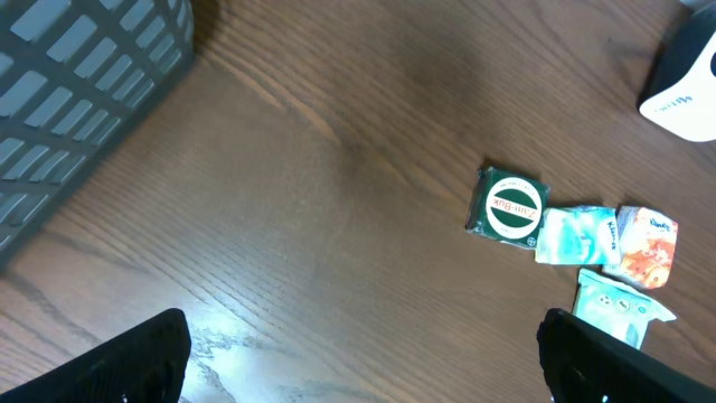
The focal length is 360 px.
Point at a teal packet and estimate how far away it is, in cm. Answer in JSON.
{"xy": [577, 240], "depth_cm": 33.3}
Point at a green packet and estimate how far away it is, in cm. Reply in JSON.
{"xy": [510, 196], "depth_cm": 33.1}
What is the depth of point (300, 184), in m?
0.33
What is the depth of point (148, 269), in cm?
30.5
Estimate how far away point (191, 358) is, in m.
0.30
